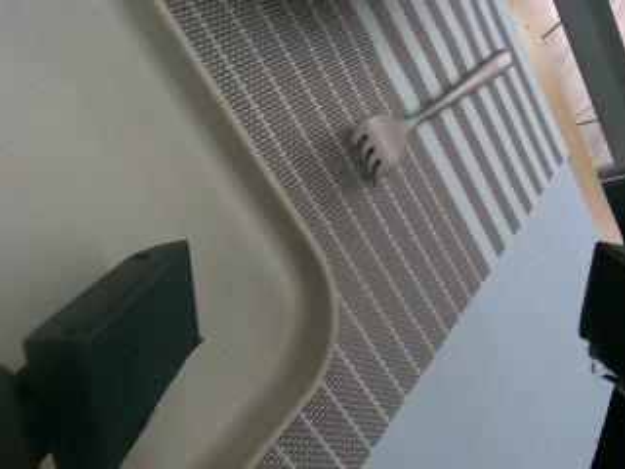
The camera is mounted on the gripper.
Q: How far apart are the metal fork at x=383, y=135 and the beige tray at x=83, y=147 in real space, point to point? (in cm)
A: 11.3 cm
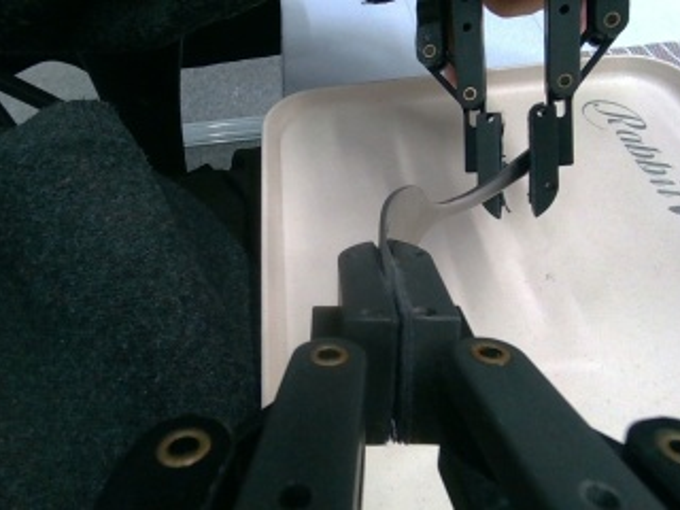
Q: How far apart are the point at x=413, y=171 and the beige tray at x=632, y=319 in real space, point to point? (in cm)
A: 13.1 cm
